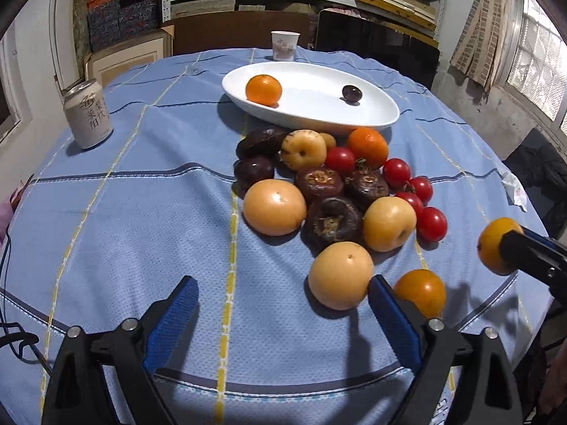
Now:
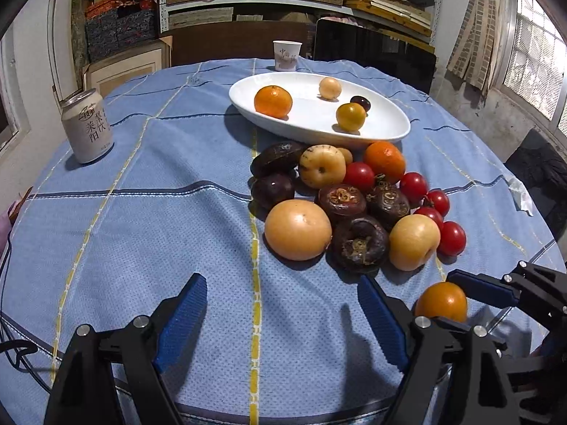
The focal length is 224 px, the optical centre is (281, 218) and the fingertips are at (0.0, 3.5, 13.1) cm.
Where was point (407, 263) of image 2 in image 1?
[379, 243]
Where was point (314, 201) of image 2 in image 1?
[293, 182]
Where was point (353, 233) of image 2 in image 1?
[325, 212]
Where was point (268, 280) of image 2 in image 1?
[243, 252]
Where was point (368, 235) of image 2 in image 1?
[340, 214]
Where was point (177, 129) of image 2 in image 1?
[172, 116]
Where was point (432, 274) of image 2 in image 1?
[409, 258]
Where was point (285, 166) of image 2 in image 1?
[269, 150]
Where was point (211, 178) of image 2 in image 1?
[200, 160]
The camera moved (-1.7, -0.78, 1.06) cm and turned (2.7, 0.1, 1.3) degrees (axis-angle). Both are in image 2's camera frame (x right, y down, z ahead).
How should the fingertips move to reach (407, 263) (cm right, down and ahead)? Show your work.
Same point in image 1: (379, 243)
Lens distortion: too large to triangulate
Depth by eye ≈ 13.1 cm
Right of the camera ≈ 8.5 cm
Down from the camera ≈ 3.0 cm
Offset = (right, down, depth) − fingertips = (8.5, 3.0, 13.1) − (0.0, 3.5, 13.1) = (8.5, -0.5, 0.0) cm
Between the fingers? no
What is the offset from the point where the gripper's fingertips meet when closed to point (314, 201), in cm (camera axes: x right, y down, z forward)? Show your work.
Same point in image 1: (293, 182)
Lens distortion: small
Corrected for the turn = (293, 182) rotated by (-2.7, -0.1, -1.3) degrees = (292, 193)
Parallax in x = 292 − 314 = -22 px
Pixels from centre = 292 − 281 = 11 px
Depth = (focal length × move right − pixels from centre × move ahead) / parallax = (224 × (-1.7) − 11 × 1.06) / (-22) = (-380.8 − 11.66) / (-22) = -392.46 / (-22) = 17.8 cm
Right of the camera = (x − centre x) × depth / focal length = (314 − 281) × 17.8 / 224 = 2.6 cm
Down from the camera = (y − centre y) × depth / focal length = (201 − 218) × 17.8 / 224 = -1.4 cm
Offset = (right, down, depth) − fingertips = (2.6, -1.4, 17.8) − (0.0, 3.5, 13.1) = (2.6, -4.9, 4.7) cm
Between the fingers? no
